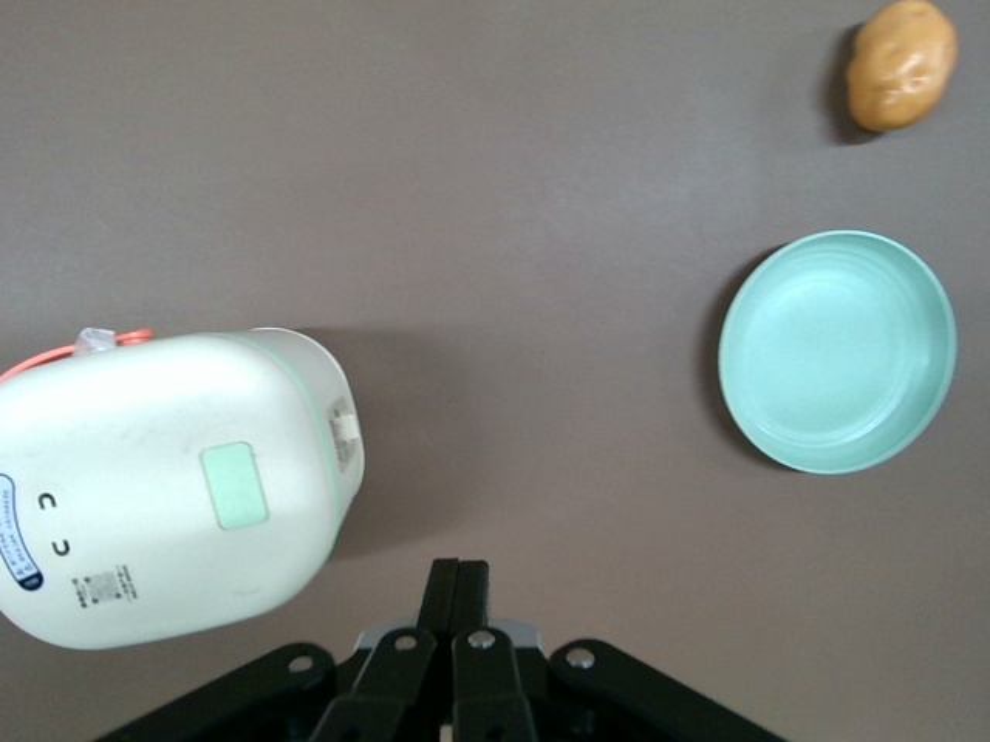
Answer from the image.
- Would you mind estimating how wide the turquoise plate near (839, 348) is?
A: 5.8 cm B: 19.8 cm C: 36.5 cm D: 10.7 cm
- B
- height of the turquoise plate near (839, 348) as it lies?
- 2.3 cm
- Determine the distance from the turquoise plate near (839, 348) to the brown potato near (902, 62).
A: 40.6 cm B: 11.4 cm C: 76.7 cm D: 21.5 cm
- D
